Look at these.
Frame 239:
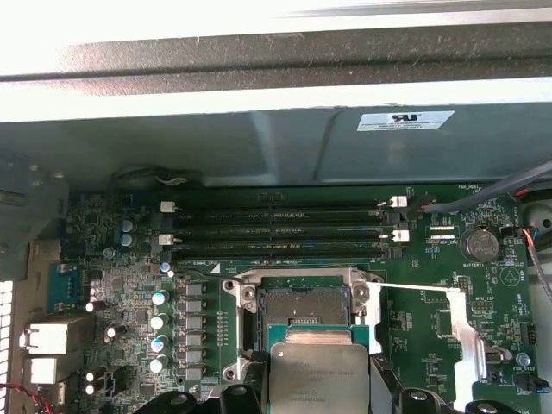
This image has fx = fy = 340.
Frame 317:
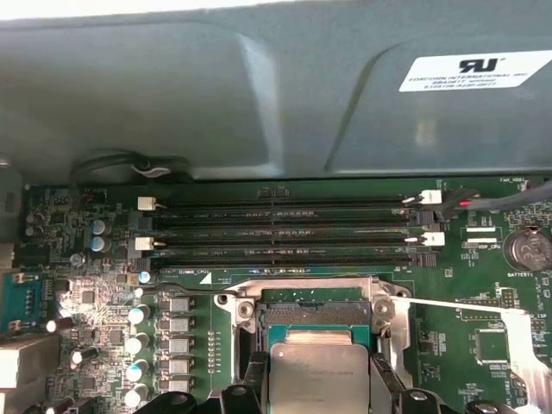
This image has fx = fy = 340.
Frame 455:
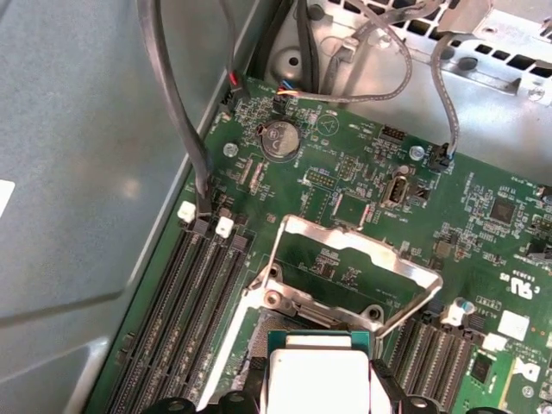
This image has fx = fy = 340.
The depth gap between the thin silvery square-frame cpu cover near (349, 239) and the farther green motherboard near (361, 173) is 0.061m.
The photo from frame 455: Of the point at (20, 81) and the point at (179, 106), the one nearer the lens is the point at (20, 81).
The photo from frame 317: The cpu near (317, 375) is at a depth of 0.147m.
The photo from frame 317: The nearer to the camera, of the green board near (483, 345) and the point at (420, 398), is the point at (420, 398).
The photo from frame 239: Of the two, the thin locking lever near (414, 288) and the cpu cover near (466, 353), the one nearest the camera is the cpu cover.
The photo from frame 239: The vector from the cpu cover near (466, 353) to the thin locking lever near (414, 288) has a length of 0.058m.
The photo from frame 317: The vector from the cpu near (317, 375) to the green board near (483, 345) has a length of 0.093m.
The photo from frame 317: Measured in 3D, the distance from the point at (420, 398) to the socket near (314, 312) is 0.066m.
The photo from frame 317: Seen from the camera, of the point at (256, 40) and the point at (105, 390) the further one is the point at (105, 390).
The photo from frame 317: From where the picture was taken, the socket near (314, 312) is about 0.164m away.
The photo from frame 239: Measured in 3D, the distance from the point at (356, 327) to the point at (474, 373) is 0.057m.
